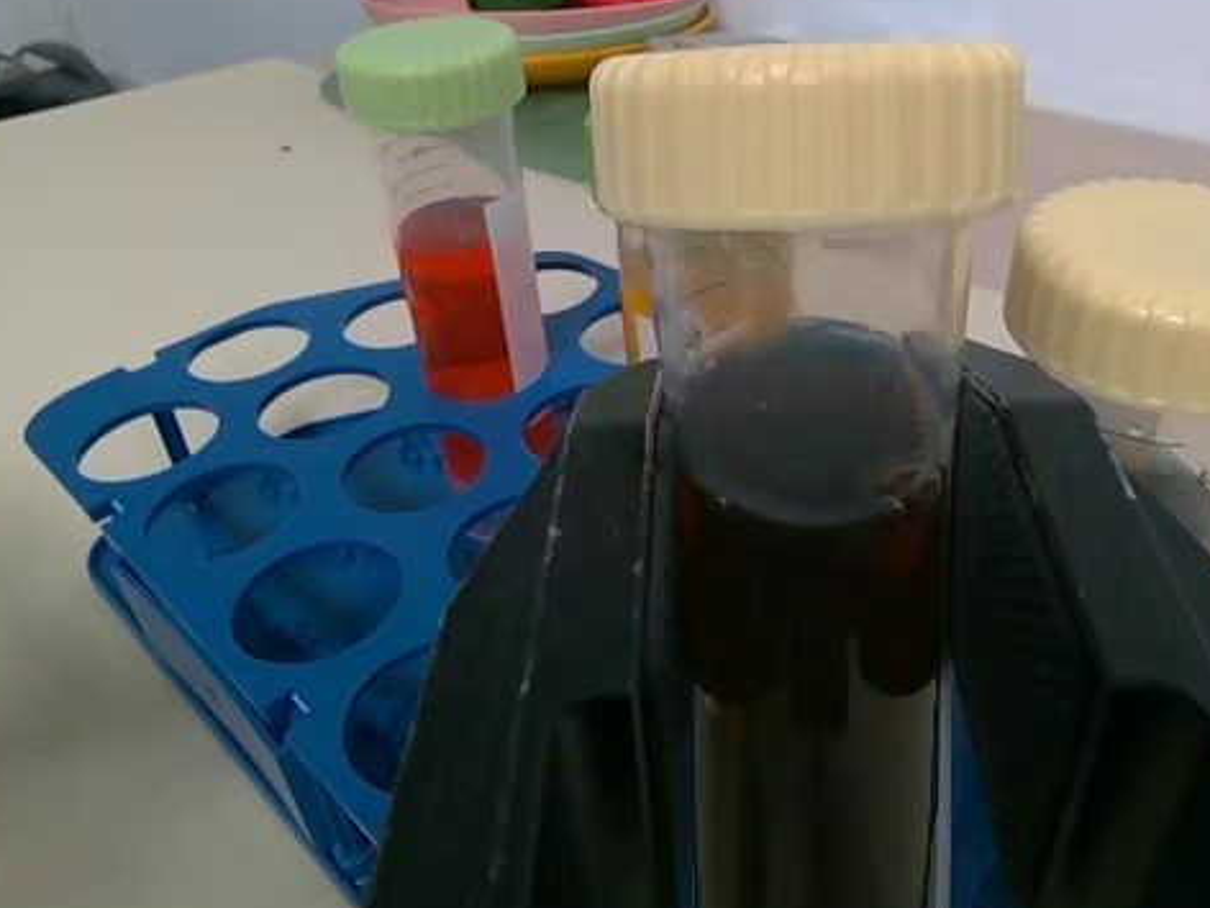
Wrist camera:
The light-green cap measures 3 cm across.
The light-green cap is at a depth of 17 cm.
